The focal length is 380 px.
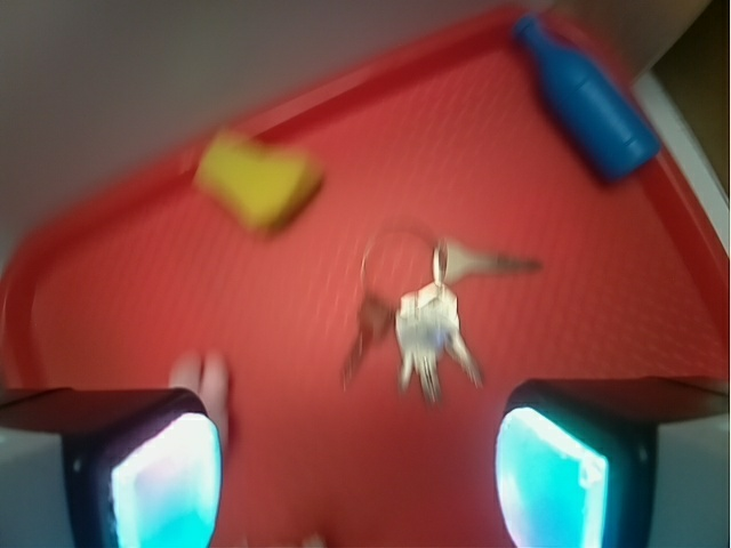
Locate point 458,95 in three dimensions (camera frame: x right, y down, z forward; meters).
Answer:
(0.068, -0.113, 0.226)

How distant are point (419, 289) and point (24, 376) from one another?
243 millimetres

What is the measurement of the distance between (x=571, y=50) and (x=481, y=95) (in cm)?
5.3

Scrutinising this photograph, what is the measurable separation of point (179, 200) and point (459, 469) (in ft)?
0.736

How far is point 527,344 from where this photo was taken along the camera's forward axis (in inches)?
7.98

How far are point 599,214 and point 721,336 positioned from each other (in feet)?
0.334

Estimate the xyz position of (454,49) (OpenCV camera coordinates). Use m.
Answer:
(0.065, -0.139, 0.221)

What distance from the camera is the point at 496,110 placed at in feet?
0.731

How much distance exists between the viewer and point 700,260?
194 mm

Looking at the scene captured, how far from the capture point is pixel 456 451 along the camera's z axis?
0.199 m

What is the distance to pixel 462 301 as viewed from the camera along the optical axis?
0.685 ft

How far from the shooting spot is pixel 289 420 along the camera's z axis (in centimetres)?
20.7

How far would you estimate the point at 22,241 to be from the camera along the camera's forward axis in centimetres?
22.2

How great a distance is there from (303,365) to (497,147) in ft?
0.558

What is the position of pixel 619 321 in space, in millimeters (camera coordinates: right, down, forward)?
(151, 23, 200)

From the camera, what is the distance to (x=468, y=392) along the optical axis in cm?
20.2

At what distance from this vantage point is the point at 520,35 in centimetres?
21.3

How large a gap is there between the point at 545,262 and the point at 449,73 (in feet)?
0.423
